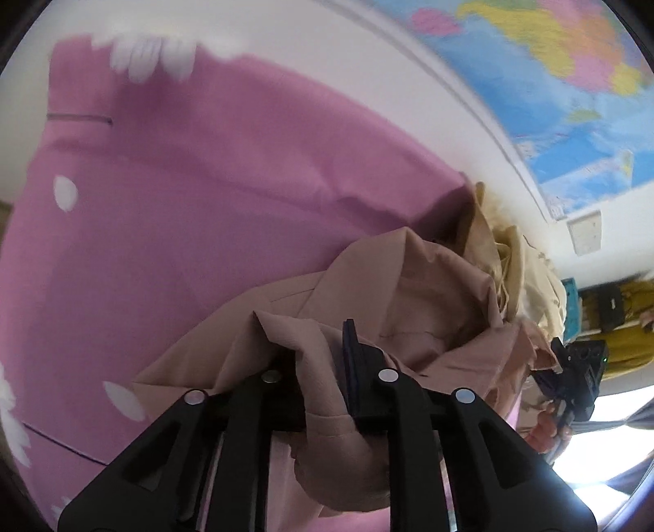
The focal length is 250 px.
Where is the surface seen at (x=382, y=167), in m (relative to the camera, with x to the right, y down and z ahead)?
(0.060, -0.112, 0.268)

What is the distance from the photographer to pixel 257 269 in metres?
0.194

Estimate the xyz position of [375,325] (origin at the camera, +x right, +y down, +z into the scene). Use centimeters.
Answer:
(3.6, 4.7, 19.3)

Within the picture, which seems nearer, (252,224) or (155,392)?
(155,392)

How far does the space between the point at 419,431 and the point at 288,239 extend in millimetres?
186

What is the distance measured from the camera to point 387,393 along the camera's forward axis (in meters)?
0.072

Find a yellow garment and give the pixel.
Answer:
[630,336]

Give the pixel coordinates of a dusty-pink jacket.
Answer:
(393,294)

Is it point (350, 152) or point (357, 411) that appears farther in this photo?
point (350, 152)

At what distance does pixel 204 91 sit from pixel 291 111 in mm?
88

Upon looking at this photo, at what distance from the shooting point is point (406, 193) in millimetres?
303

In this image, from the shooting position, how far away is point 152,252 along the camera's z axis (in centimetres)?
14.9

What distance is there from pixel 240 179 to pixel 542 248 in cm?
68.5

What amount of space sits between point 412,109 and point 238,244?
0.742 feet

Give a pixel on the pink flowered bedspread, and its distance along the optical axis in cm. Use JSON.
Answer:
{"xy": [184, 213], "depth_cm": 16.9}

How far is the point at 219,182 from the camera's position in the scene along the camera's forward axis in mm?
196

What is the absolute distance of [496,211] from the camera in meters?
0.276

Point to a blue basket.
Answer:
(570,303)

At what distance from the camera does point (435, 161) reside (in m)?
0.266

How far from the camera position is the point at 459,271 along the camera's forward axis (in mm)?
235

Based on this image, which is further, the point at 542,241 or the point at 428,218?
the point at 542,241

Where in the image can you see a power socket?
[587, 231]
